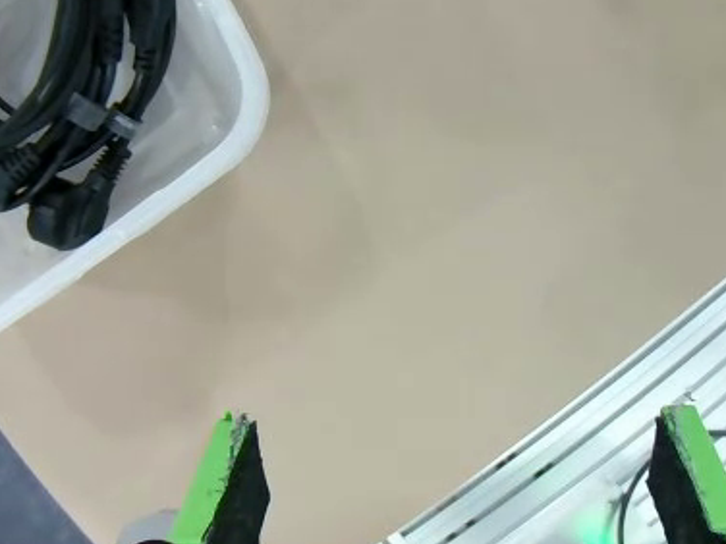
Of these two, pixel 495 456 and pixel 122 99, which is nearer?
pixel 122 99

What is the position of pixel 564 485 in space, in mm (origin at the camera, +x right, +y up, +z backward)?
(177, -194, -591)

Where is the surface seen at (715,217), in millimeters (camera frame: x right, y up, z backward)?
(229, 35, -416)

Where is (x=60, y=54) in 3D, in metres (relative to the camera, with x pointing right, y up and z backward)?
(-0.141, 0.097, -0.292)

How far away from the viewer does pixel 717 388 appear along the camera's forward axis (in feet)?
1.93

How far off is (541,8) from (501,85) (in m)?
0.06

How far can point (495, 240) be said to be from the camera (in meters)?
0.41

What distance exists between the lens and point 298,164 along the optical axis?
0.40 m

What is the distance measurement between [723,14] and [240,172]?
0.33 m

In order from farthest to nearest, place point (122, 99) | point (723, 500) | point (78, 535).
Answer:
point (78, 535)
point (122, 99)
point (723, 500)

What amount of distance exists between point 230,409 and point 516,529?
0.32m

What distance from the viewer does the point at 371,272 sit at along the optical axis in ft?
1.34

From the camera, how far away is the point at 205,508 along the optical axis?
0.377ft

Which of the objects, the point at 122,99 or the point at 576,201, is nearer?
the point at 122,99

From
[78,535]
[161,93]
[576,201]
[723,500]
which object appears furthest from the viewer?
[78,535]

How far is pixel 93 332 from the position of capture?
40.2cm

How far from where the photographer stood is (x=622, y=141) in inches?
16.02

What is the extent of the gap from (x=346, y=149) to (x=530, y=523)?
390mm

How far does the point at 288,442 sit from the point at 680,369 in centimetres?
37.2

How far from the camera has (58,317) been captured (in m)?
0.40

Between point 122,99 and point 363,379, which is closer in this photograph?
point 122,99

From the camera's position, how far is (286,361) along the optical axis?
410 mm

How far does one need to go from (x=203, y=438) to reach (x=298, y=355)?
0.08 metres
